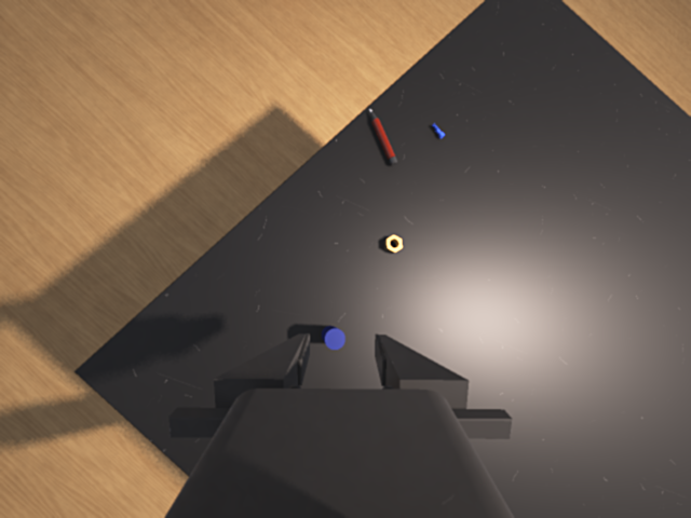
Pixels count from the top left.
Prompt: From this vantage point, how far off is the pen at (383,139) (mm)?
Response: About 350mm

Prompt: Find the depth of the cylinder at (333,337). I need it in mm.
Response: About 257mm

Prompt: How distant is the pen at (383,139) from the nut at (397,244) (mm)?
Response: About 146mm

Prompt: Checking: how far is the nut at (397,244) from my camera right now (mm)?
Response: About 331mm

